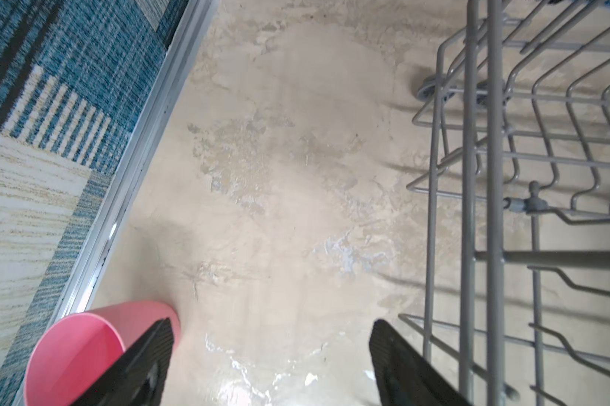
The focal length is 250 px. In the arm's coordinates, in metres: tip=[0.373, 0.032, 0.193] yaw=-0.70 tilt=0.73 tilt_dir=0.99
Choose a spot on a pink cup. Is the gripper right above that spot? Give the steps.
Pink cup: at (87, 340)
Where the gripper would land: (284, 288)
Gap right in the picture: about -0.182 m
Gap up in the picture: about -0.041 m
Picture right, in the arm's axes = (cos(yaw), sin(yaw)) = (cos(-0.70), sin(-0.70)) = (0.765, -0.644)
Picture up, in the arm's axes = (-sin(yaw), cos(yaw)) = (0.644, 0.765)
Move = gap right * picture right + gap up * picture up = -0.182 * (0.765, -0.644) + (-0.041) * (0.644, 0.765) = (-0.166, 0.086) m
Target = tip + move = (0.373, 0.032) + (-0.166, 0.086) = (0.207, 0.118) m
Distance to move = sqrt((-0.166)^2 + 0.086^2) = 0.187 m
Lined up (within 0.02 m)? 0.187 >= 0.02, so no
